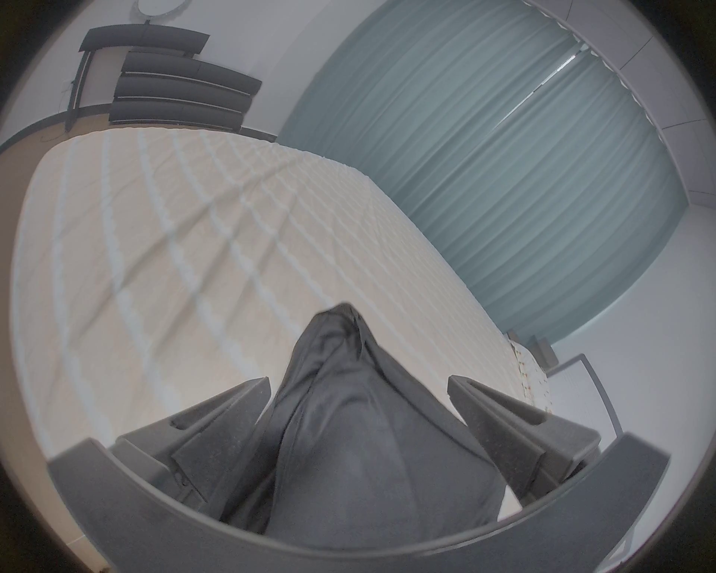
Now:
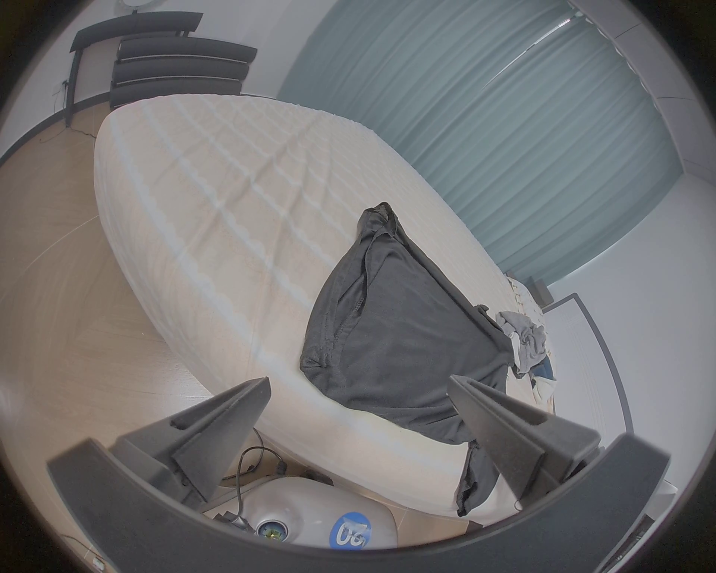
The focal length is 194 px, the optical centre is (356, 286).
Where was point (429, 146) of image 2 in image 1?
[428, 196]
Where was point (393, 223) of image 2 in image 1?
[361, 337]
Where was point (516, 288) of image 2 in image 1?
[520, 355]
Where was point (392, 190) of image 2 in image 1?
[377, 261]
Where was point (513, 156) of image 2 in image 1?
[519, 207]
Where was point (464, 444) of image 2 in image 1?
out of view
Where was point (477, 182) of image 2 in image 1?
[479, 236]
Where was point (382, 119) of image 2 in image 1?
[381, 165]
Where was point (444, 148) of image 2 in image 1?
[445, 198]
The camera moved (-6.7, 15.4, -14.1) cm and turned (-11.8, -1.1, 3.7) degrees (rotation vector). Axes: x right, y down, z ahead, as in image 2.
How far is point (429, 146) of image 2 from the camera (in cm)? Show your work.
Same point in image 1: (428, 196)
Lens distortion: too large to triangulate
Depth ≈ 127.7 cm
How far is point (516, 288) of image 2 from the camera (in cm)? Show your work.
Same point in image 1: (520, 355)
Lens distortion: too large to triangulate
Depth ≈ 116.3 cm
